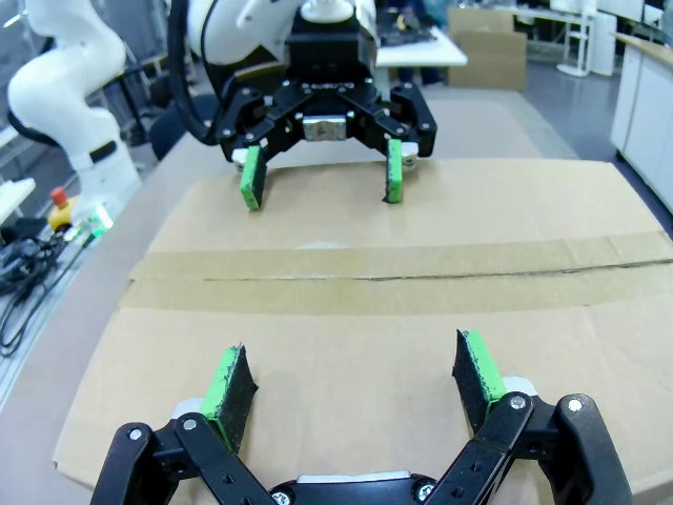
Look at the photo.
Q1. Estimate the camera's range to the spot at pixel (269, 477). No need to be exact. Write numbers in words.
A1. Twelve centimetres.

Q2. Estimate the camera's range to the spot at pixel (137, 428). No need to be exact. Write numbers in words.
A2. Nine centimetres.

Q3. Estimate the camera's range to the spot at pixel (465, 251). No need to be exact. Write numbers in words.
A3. Nineteen centimetres.

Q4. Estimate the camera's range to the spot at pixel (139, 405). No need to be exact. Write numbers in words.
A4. Fourteen centimetres.

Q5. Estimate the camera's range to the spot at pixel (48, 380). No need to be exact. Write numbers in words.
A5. Twenty-eight centimetres.

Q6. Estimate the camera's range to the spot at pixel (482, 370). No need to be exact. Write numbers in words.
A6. Eleven centimetres.

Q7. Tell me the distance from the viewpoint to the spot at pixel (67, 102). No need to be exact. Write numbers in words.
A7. Forty-seven centimetres.

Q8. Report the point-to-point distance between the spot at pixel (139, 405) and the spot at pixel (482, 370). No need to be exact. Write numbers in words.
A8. Thirteen centimetres.

